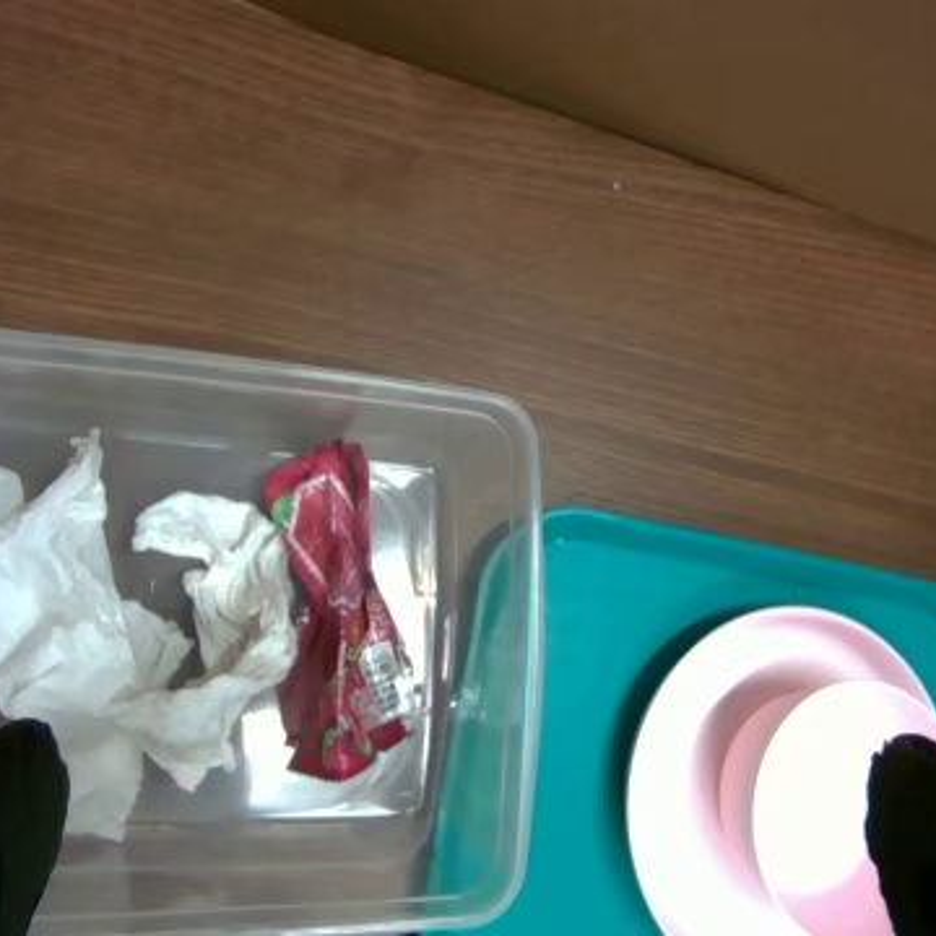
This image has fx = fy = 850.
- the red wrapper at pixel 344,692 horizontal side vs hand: left
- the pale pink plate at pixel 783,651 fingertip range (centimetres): 37.5
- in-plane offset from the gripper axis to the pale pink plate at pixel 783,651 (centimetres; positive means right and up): 15.8, -20.0
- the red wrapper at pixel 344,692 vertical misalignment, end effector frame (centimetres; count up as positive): -16.0
